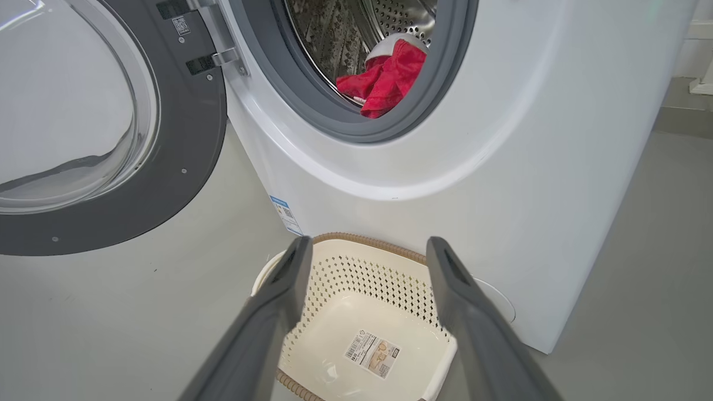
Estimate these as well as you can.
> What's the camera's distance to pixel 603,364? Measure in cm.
Roughly 37.5 centimetres.
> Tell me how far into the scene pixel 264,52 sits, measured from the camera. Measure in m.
Roughly 0.398 metres.
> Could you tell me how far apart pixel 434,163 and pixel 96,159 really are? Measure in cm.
Roughly 43.7 centimetres.
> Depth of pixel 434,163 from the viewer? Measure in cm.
Roughly 31.9 centimetres.
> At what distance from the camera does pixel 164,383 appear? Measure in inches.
Roughly 19.8 inches.
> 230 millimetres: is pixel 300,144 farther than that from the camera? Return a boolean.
True
